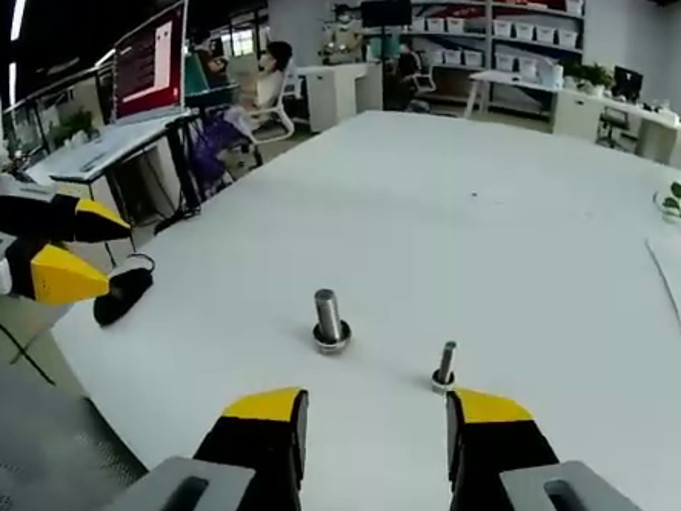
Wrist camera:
Estimate how far from the lens the stud seen at (331, 317) is. Round it. Reply in plain English. The stud seen at (331, 317) sits 1 foot from the camera.
How far back from the lens is point (480, 76)? Round it. Reply in plain English. The distance from the camera to point (480, 76) comes out to 8 feet.
Could you figure out which of the bolt seen at (443, 367) and point (282, 25) is farther away? Reply in plain English. As for the bolt seen at (443, 367) and point (282, 25), the farther away is point (282, 25).
Work out how far point (351, 59) is from the camera's viewpoint. Round it. Reply in plain English. Point (351, 59) appears at a camera distance of 15 feet.
distance point (477, 8) and the bolt seen at (443, 367)
Round it. Reply in plain English. Point (477, 8) and the bolt seen at (443, 367) are 19 feet apart.
Checking: how far is point (449, 11) from my camera right now? Round it. Reply in plain English. Relative to the camera, point (449, 11) sits at a depth of 14 feet.
Between point (314, 222) and point (477, 8), which is at greater depth? Reply in plain English. As for point (314, 222) and point (477, 8), the farther away is point (477, 8).
